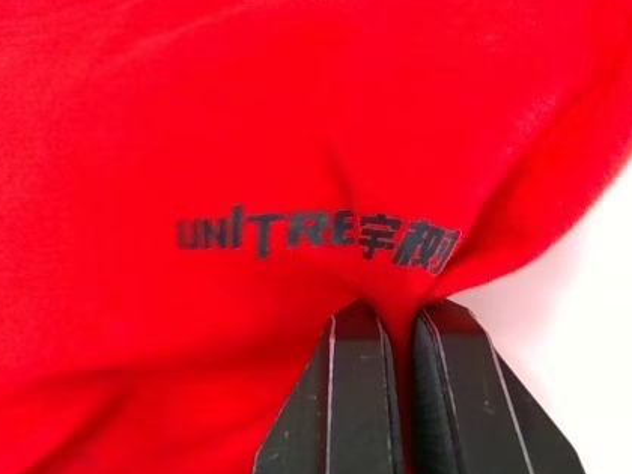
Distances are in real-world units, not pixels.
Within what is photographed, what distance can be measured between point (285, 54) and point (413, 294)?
0.053 m

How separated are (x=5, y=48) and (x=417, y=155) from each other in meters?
0.112

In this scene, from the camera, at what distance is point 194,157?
0.378 feet

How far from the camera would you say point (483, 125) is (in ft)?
0.290

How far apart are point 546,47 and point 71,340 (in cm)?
10.8

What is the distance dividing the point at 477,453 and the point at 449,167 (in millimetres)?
44

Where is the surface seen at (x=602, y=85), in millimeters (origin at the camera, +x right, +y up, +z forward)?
(44, 24, 88)

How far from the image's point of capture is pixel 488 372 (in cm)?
6.9

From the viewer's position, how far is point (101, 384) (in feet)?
0.416

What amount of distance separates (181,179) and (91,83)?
0.122 ft

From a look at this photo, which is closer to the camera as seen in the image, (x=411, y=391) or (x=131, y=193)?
(x=411, y=391)

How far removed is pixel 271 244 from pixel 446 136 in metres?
0.035

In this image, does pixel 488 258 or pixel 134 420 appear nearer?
pixel 488 258

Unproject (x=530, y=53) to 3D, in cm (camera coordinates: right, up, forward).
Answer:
(3.3, 2.8, 8.9)

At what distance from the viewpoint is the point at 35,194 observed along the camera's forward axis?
0.135 meters

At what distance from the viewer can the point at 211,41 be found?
0.119 m

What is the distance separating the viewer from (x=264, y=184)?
107 mm

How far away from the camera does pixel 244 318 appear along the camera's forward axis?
0.107m

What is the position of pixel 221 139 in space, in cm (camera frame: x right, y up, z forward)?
(-1.7, 1.8, 11.3)

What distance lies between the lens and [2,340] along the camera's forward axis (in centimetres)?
13.4
